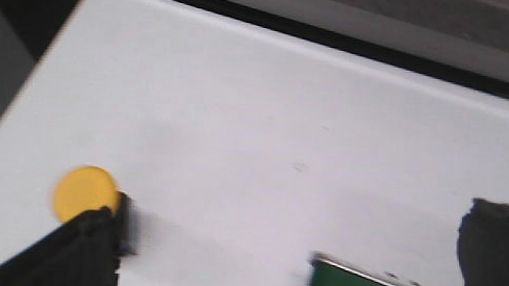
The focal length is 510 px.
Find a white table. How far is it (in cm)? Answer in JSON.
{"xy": [266, 136], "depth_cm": 39.8}
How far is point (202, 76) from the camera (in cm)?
42.5
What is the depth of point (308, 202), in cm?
37.2
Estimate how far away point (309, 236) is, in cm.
35.8
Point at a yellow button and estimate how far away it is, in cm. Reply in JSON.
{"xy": [85, 191], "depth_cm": 29.1}
